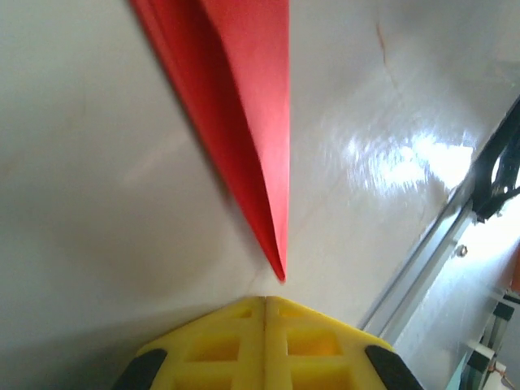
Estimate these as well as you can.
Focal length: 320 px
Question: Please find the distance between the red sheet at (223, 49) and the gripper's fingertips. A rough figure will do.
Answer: Around 7 cm.

